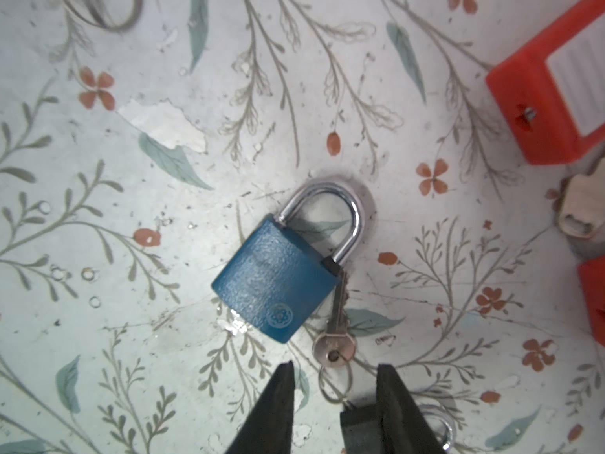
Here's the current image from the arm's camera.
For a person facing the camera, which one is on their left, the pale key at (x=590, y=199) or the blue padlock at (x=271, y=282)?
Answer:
the pale key
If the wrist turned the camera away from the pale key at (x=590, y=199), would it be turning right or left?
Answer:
left
